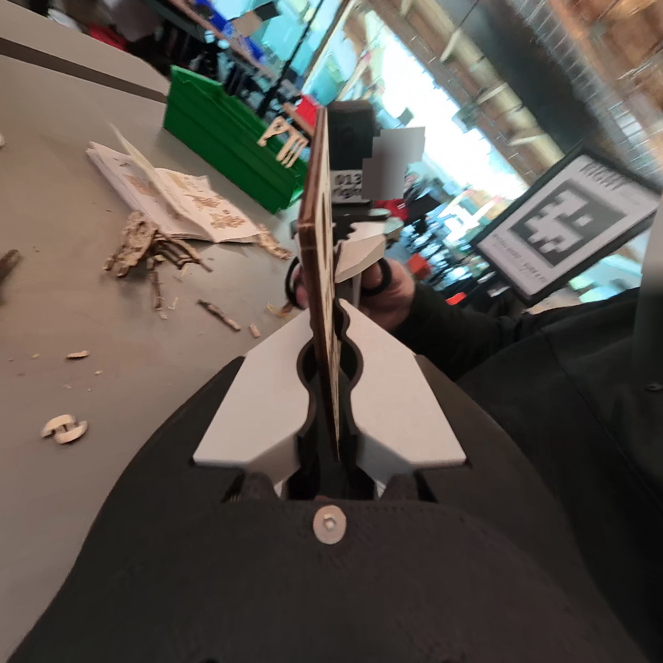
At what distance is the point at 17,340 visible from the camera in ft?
0.62

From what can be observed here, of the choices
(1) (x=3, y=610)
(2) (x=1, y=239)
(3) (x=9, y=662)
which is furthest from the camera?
(2) (x=1, y=239)

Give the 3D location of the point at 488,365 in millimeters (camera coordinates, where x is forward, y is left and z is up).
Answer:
(329, -186, -41)

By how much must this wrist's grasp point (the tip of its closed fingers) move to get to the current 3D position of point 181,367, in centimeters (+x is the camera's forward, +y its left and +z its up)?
(10.2, 13.7, -4.9)

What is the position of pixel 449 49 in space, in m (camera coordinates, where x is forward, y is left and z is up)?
(4.528, -1.914, 4.590)

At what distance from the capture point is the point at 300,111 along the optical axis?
164.1 centimetres

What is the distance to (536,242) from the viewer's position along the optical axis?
2.202 ft

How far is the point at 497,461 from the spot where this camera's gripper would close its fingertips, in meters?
0.11

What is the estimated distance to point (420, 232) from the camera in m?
4.89

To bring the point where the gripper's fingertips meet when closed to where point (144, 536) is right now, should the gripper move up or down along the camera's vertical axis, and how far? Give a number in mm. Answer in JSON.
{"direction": "down", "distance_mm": 53}

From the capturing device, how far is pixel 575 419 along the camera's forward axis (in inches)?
8.94

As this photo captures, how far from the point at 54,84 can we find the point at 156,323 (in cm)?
45.1

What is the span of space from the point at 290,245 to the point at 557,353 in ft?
1.57

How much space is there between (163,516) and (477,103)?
6.89 meters

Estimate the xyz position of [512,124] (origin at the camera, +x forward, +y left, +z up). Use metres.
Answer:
(4.897, -3.182, 3.650)

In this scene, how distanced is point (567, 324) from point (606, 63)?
4201 millimetres

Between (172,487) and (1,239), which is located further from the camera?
(1,239)

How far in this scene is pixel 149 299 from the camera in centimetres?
27.9

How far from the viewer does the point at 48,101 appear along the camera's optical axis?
0.38 metres

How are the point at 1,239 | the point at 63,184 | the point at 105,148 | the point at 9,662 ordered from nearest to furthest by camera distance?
the point at 9,662, the point at 1,239, the point at 63,184, the point at 105,148

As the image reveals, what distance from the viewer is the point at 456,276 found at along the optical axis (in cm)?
484.0

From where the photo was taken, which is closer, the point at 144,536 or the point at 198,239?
the point at 144,536

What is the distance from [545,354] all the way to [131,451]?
38.0cm

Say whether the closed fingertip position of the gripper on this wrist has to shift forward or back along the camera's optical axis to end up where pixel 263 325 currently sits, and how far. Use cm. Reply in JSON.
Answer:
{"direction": "forward", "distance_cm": 21.3}

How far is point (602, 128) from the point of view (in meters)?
3.27

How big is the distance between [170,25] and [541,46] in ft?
12.30

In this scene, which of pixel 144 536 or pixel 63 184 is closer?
pixel 144 536
